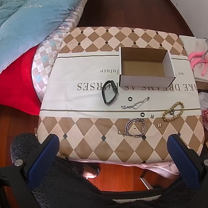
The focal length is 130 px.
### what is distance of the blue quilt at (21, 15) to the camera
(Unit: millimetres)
Close to 390 mm.

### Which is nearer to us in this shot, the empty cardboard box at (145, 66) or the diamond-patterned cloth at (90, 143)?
The diamond-patterned cloth, it seems.

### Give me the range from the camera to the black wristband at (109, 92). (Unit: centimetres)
43.3 cm from the camera.

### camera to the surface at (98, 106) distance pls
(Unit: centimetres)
Maybe 41.8 cm.

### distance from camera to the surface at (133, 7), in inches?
It's 52.9 in away.

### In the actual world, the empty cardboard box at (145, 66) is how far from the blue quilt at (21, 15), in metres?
0.580 m or so.

